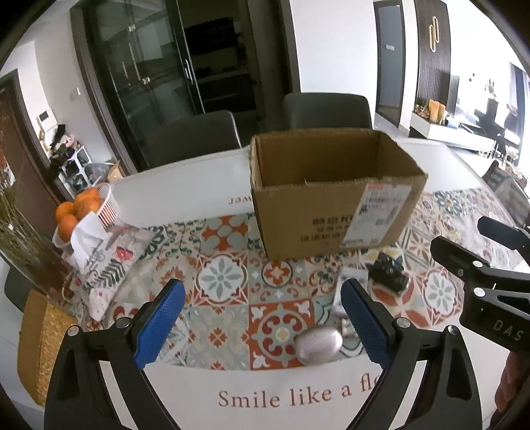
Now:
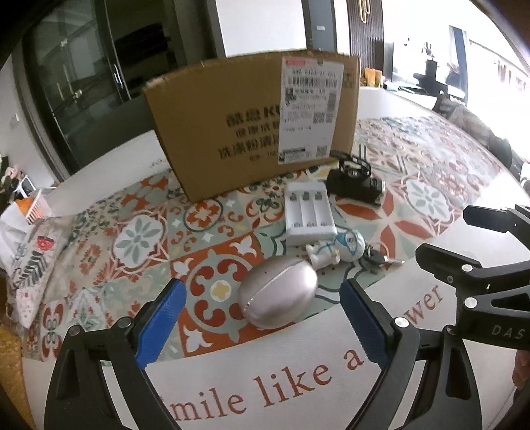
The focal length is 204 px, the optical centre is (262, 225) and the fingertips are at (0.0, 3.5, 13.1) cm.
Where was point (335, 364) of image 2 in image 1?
[336, 390]
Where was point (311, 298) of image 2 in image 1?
[336, 351]
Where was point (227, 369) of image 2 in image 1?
[275, 381]
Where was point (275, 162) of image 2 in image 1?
[338, 246]
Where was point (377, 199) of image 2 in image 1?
[400, 291]
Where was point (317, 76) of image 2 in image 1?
[388, 196]
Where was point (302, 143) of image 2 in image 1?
[361, 236]
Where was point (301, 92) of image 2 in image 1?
[372, 207]
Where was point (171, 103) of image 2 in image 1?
[274, 204]
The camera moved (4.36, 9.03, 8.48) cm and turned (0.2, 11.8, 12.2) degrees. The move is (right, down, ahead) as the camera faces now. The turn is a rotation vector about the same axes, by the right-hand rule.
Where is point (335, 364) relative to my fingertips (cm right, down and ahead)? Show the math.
Same point in image 1: (336, 390)
Lens distortion: too large to triangulate
Depth ≈ 11.8 cm
Right of the camera ≈ 5.4 cm
Down from the camera ≈ 10.3 cm
Offset = (right, down, depth) - fingertips = (5.4, 10.3, 11.8) - (0.0, 3.5, 13.1) = (5.4, 6.8, -1.3) cm
Is that point where the fingertips would close? no
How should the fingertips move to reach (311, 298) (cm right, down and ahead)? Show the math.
Same point in image 1: (336, 351)
Lens distortion: too large to triangulate
Depth ≈ 13.5 cm
Right of the camera ≈ 3.5 cm
Down from the camera ≈ 5.2 cm
Offset = (right, down, depth) - fingertips = (3.5, 5.2, 13.5) - (0.0, 3.5, 13.1) = (3.5, 1.7, 0.4) cm
Is that point where the fingertips would close? maybe
